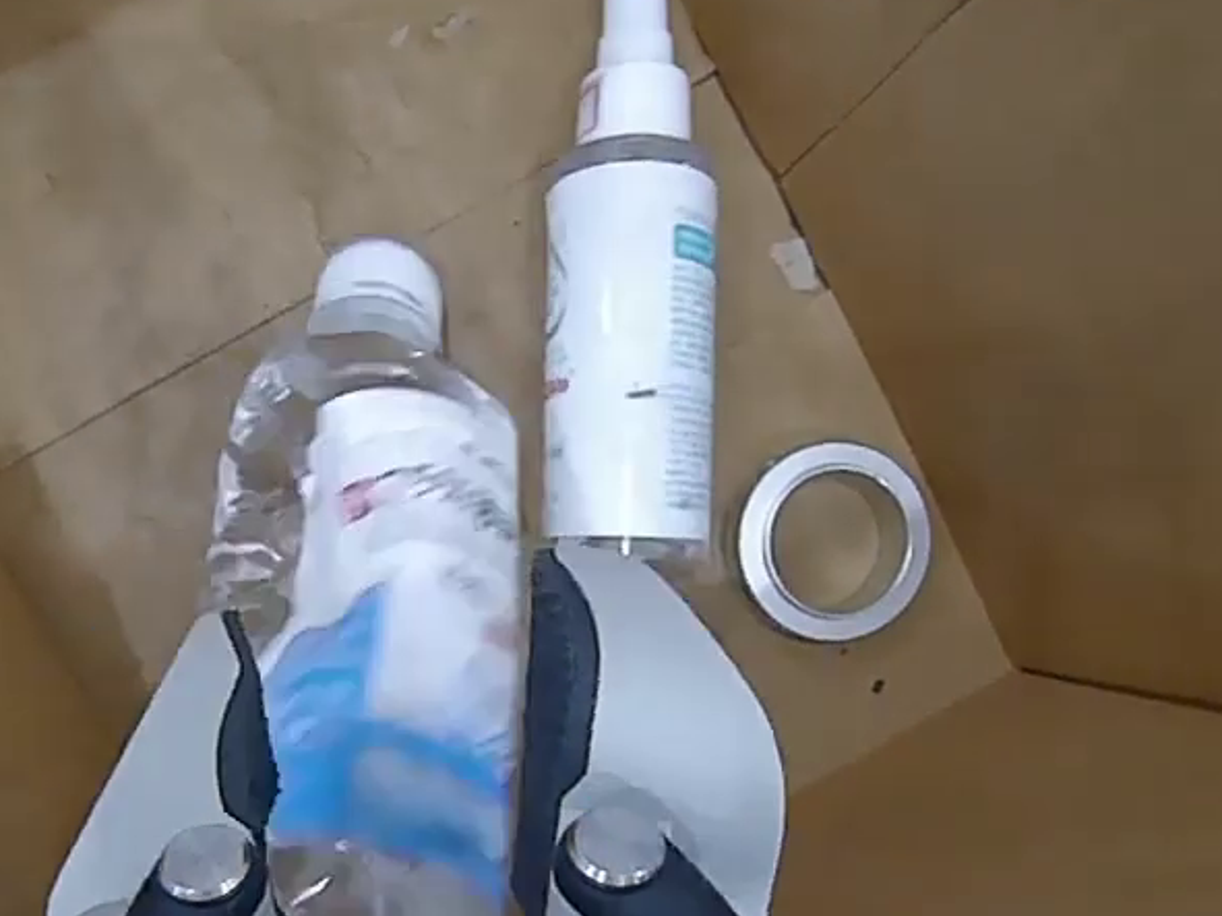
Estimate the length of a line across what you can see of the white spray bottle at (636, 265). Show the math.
Real span: about 3.9 cm
Opposite edges: (546, 264), (716, 266)
Span in pixels = sqrt((716 - 546)^2 + (266 - 264)^2) = 170 px
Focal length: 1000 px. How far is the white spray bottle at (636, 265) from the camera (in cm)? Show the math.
Depth = focal length * real span / span in pixels = 1000 * 3.9 / 170 = 22.9 cm
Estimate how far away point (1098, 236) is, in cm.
16.5
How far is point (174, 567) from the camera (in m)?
0.255
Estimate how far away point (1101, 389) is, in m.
0.184
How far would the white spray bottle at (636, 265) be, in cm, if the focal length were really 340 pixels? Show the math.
Depth = focal length * real span / span in pixels = 340 * 3.9 / 170 = 7.8 cm
